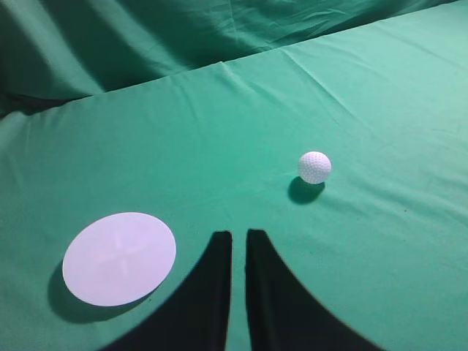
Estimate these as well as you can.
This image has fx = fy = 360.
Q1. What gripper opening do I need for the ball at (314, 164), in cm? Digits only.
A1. 3.8

